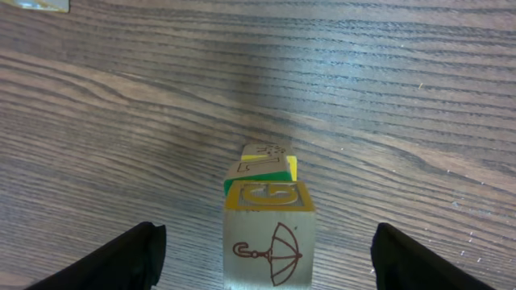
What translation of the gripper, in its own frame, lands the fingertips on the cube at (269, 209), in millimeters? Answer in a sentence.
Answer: Relative to the jaws and in their own frame, the cube at (269, 209) is 4 millimeters right, 17 millimeters up and 4 millimeters back.
